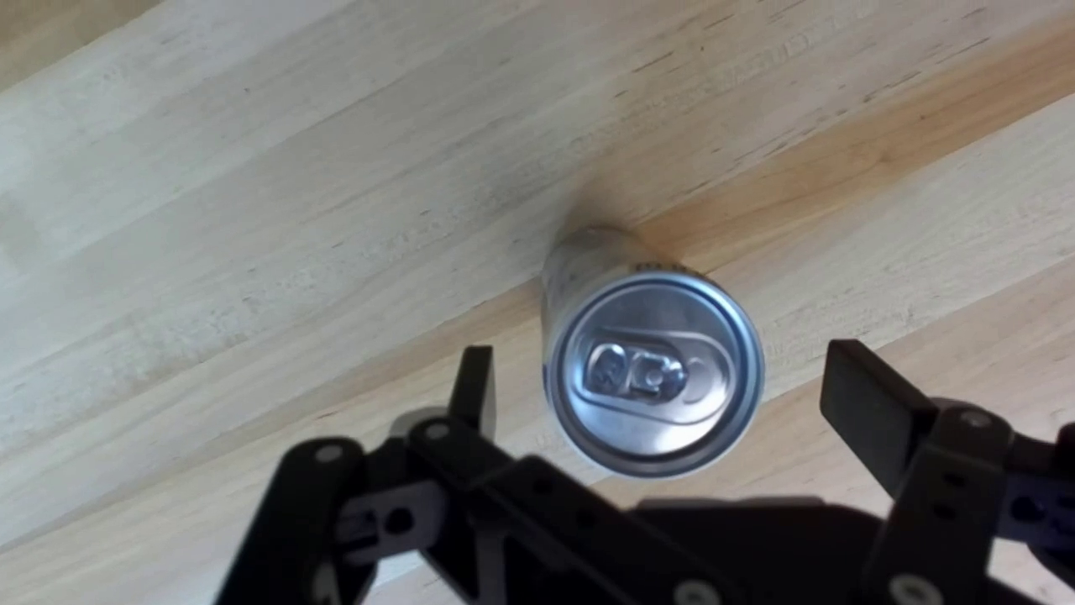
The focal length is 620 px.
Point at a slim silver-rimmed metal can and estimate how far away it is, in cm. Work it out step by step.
Location: (655, 362)
Endpoints: (584, 454), (689, 268)
Size in the image = √((689 - 584)² + (454 - 268)²) = 214 px
Actual size ≈ 5.3 cm
Depth = focal length · actual size / size in the image = 620 · 5.3 / 214 = 15.4 cm
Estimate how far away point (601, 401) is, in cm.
15.1
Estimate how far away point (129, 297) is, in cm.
27.4
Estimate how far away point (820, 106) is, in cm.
26.6
